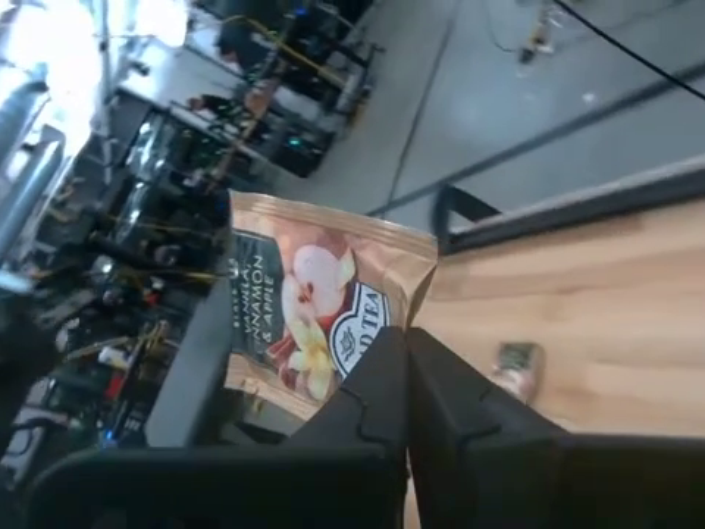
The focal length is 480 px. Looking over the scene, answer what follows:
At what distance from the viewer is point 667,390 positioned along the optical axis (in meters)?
0.321

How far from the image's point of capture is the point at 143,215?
16.786 feet

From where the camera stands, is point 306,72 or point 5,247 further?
point 306,72

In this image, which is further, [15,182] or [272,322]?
[15,182]

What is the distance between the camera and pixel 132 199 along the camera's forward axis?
507.5 centimetres

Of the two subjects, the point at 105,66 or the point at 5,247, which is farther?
the point at 105,66

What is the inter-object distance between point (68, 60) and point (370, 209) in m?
3.506

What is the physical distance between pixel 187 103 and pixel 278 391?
5556 millimetres

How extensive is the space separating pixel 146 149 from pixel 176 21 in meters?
1.332

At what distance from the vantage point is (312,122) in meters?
5.272

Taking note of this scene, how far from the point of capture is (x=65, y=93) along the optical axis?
15.502 ft

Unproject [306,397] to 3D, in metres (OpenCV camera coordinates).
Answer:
(-0.013, 0.038, 0.134)

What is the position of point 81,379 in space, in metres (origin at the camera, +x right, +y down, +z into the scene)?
(-2.043, 0.870, 3.578)

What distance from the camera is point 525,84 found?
7.696 feet

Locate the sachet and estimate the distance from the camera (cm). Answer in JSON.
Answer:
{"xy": [310, 318], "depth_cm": 13.0}

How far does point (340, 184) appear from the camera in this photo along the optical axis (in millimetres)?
4412

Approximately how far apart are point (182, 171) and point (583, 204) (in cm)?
533.0

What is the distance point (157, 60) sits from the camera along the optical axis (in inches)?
193.60
